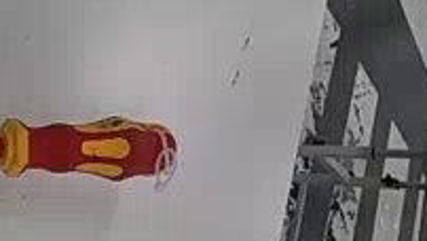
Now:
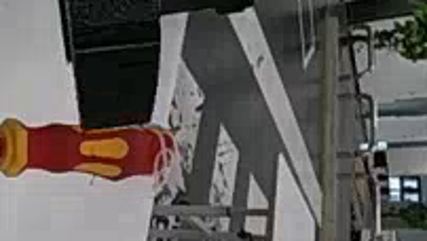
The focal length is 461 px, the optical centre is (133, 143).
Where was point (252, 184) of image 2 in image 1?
[393, 131]
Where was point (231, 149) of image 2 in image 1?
[369, 91]
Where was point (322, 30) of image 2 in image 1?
out of view
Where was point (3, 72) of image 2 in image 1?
out of view
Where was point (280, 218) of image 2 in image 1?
out of view
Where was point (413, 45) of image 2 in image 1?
out of view
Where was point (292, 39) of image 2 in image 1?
out of view
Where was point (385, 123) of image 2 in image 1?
out of view
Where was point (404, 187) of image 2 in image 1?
out of view
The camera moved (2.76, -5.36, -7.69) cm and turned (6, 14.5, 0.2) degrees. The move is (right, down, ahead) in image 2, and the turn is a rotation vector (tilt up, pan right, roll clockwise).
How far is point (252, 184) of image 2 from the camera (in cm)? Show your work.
Same point in image 1: (393, 131)
Lens distortion: small
Corrected for the turn = (393, 131) rotated by (-6, -14.5, -0.2) degrees = (256, 178)
Shift in y = 178 − 184 = -6 px, too small to triangulate
Depth by eye ≈ 366.9 cm
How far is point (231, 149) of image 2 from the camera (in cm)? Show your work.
Same point in image 1: (369, 91)
Lens distortion: small
Corrected for the turn = (369, 91) rotated by (-6, -14.5, -0.2) degrees = (235, 142)
Shift in y = 142 − 149 = -7 px, too small to triangulate
Depth by eye ≈ 327.9 cm
